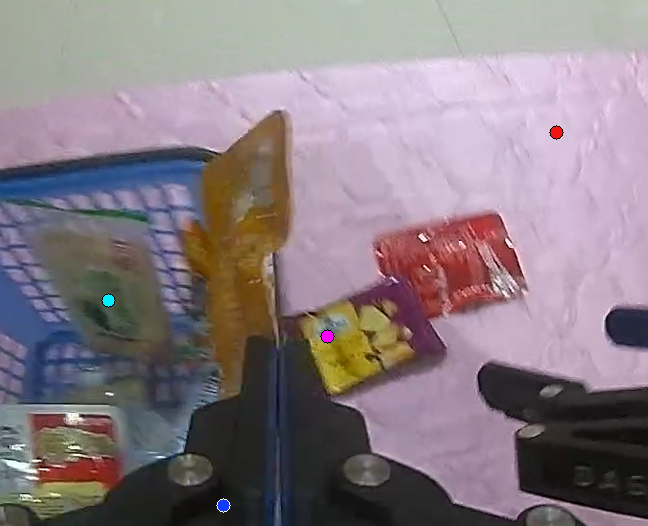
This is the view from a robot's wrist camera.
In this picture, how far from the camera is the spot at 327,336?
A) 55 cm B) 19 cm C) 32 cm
C
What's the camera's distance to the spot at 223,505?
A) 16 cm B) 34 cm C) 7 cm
C
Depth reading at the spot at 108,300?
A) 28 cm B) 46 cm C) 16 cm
A
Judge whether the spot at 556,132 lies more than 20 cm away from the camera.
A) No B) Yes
B
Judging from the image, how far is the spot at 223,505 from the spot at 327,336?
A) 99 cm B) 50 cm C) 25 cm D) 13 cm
C
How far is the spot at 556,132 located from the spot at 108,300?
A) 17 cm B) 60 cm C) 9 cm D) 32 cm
D
